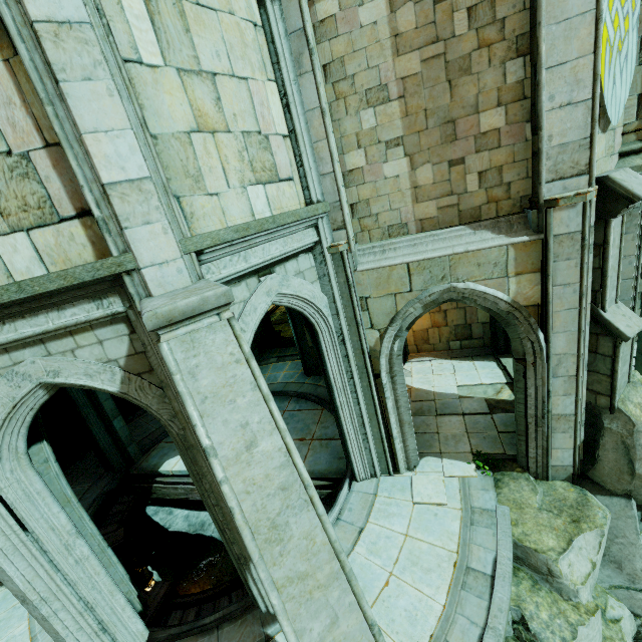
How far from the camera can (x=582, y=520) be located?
21.6 feet

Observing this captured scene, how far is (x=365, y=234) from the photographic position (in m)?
7.01

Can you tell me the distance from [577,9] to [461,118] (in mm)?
1834

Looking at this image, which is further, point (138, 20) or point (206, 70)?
point (206, 70)

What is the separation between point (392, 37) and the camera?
5.60m

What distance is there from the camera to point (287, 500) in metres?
3.25

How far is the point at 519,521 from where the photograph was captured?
271 inches

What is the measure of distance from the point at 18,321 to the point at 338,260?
5104 millimetres

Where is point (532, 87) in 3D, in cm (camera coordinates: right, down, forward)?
(353, -390, 537)

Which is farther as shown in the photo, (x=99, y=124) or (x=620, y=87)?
(x=620, y=87)

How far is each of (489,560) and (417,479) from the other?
2.20 meters

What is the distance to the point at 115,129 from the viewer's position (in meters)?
3.43

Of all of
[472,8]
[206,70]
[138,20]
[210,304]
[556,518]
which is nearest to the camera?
[210,304]

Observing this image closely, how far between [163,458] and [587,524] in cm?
1240

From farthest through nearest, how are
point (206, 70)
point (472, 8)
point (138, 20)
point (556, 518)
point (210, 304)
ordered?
1. point (556, 518)
2. point (472, 8)
3. point (206, 70)
4. point (138, 20)
5. point (210, 304)

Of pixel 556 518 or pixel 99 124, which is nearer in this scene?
pixel 99 124

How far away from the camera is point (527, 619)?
585 cm

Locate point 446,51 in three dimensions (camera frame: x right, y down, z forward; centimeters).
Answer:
(216, -462, 551)

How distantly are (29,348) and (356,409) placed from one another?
6319 millimetres

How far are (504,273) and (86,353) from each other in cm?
706

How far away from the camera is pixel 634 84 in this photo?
5.64 meters

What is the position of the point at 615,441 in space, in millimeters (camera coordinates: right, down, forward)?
(6223, 2555, 6785)

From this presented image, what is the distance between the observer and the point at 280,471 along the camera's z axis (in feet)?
10.8
